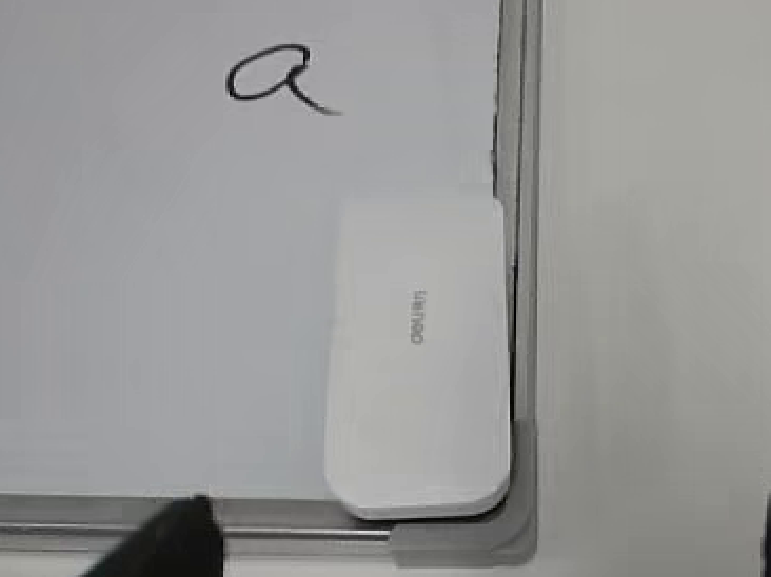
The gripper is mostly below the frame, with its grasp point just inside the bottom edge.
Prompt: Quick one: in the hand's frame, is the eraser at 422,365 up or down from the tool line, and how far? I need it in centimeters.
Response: 7.6 centimeters down

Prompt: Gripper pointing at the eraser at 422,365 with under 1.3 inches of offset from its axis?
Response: no

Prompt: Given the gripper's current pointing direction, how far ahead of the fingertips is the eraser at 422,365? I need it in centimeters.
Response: 21.4 centimeters

